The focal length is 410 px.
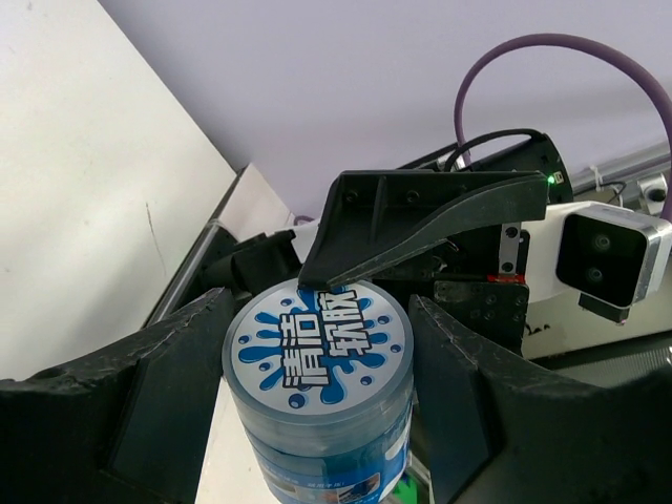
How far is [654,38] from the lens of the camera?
1.855ft

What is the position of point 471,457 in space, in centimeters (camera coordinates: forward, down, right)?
(7.8, 3.9, 2.6)

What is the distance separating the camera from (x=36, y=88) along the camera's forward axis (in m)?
0.457

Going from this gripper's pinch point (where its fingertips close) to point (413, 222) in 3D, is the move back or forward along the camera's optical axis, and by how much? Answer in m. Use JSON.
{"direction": "forward", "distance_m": 0.033}

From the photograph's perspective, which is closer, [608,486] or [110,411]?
[608,486]

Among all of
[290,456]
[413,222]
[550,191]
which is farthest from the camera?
[550,191]

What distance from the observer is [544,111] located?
0.644 metres

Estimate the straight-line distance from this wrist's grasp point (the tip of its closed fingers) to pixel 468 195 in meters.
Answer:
0.082

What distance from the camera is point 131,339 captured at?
0.097 meters

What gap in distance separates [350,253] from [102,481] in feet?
0.354

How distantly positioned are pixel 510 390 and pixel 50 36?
643 mm

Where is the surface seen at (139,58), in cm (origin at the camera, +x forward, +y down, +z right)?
(62.0, -30.0, -29.9)

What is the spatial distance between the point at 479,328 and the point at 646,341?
4.666 m

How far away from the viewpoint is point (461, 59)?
61.6 cm

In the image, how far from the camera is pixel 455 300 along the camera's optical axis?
0.742ft

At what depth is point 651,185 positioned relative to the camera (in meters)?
0.662

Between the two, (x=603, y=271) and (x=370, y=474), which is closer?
(x=370, y=474)

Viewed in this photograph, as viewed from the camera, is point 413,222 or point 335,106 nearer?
point 413,222

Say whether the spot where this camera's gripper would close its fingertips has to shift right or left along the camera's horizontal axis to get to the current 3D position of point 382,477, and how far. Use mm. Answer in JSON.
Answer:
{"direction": "right", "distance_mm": 22}

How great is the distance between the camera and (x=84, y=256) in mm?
440

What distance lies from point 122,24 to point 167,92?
127 mm

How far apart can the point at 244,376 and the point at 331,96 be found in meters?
0.629

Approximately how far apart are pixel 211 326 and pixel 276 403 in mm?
30

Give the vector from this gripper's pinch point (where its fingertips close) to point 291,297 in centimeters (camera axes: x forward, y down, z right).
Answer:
(0.7, -0.1, -1.1)

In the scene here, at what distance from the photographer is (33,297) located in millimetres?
383

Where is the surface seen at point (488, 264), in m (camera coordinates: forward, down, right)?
(0.229, 0.005, 0.085)

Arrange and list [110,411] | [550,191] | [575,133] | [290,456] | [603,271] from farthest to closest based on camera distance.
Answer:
[575,133] → [550,191] → [603,271] → [290,456] → [110,411]
